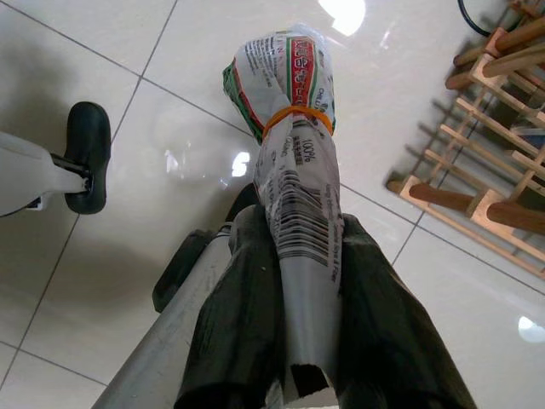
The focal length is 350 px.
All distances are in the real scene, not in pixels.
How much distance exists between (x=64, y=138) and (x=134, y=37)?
0.209 meters

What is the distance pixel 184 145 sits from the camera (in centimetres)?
59.8

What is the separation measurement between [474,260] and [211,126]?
552mm

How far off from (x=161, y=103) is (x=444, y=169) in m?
0.507

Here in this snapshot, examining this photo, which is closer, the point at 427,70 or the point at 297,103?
the point at 297,103

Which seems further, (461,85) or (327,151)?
(461,85)

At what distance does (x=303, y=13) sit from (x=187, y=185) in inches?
13.85

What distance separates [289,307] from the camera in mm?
61

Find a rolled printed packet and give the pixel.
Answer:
[295, 171]

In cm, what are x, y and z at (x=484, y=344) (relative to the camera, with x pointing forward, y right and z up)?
(68.3, 42.4, -29.0)

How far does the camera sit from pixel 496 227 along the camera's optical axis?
0.395 m

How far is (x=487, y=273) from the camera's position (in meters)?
0.658

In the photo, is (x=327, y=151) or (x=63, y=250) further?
(x=63, y=250)

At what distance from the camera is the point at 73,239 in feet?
2.022

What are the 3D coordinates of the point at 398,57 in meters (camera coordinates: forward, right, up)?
(0.591, 0.219, 0.246)

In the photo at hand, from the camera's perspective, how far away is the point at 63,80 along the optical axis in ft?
1.869

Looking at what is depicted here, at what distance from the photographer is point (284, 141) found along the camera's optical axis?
10.1cm

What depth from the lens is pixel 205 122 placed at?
1.945 ft
